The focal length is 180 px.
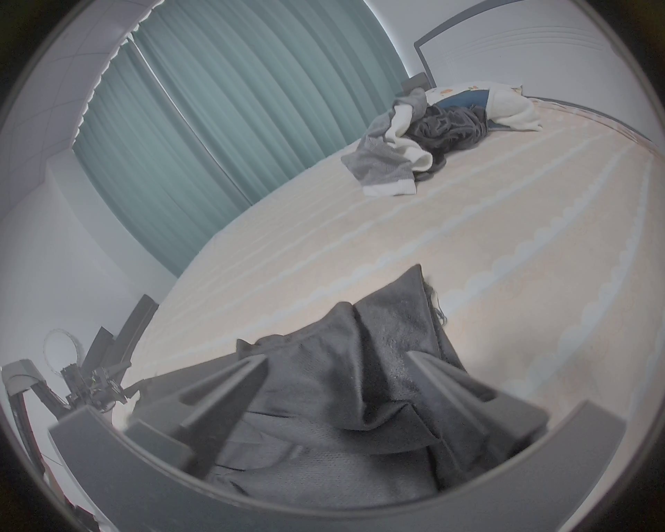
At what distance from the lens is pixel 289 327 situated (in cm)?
19.2

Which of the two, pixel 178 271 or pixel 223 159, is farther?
pixel 178 271

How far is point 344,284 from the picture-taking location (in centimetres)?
19.5

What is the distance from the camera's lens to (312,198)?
1.603 feet

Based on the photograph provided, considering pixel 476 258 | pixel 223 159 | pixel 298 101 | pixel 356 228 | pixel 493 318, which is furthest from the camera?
pixel 223 159

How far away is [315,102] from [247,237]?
126.7 centimetres

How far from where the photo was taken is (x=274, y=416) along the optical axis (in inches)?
4.81

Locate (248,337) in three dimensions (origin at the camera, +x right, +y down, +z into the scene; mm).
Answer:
(-109, 93, 214)

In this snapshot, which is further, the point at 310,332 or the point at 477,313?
the point at 310,332

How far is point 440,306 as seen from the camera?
12.6 centimetres

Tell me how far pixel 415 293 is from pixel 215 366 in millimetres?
255

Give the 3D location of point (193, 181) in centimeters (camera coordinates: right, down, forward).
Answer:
(-132.6, -81.0, 135.1)

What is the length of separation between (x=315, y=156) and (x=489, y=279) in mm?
1576

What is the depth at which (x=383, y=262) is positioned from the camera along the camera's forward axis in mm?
188

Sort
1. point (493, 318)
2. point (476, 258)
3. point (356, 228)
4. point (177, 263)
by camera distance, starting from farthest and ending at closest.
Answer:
point (177, 263) → point (356, 228) → point (476, 258) → point (493, 318)

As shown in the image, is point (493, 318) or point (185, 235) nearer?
point (493, 318)

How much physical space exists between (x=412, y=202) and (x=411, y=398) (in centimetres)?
23.6

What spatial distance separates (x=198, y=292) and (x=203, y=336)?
276mm

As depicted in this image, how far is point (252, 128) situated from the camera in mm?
1157

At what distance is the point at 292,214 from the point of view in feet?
1.570

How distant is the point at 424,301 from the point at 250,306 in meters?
0.244

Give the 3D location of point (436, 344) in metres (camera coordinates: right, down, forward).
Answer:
(0.068, 0.050, 0.102)

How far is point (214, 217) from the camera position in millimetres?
1615
